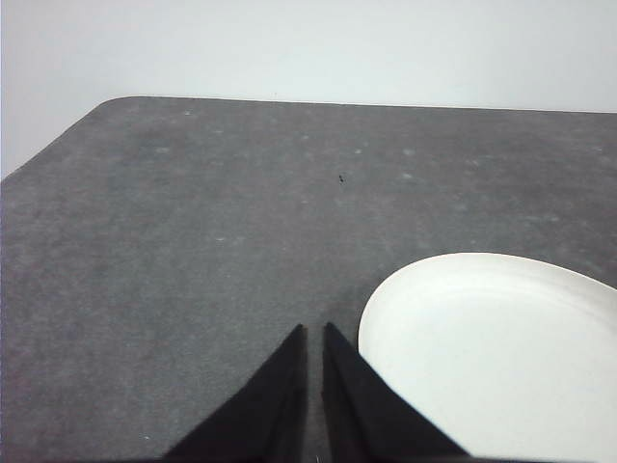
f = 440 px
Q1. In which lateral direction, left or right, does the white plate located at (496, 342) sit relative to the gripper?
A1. Right

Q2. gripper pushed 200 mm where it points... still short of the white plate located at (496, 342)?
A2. No

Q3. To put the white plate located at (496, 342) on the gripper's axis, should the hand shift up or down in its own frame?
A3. Down

